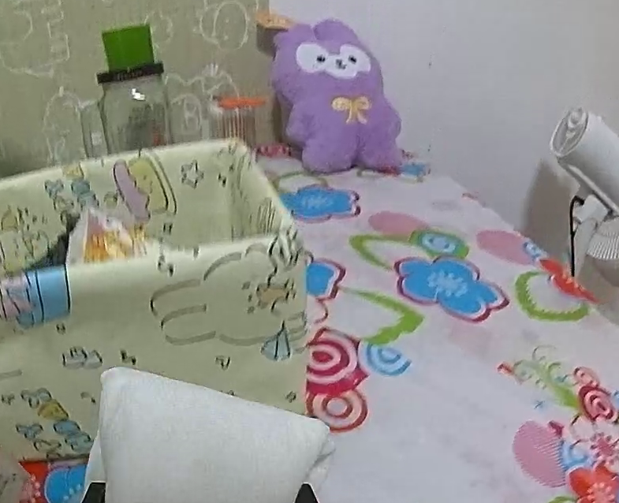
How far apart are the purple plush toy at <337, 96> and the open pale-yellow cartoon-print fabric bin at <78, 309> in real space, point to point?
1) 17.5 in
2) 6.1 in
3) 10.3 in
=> 1)
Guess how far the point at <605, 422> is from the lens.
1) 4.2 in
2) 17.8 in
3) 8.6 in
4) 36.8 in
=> 3)
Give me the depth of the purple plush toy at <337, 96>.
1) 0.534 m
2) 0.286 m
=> 1)
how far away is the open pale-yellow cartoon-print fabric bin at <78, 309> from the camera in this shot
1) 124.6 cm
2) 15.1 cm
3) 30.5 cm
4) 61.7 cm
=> 2)
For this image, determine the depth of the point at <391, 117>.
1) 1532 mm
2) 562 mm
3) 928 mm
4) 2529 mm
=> 2)
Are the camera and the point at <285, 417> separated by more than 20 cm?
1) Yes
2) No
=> 2)
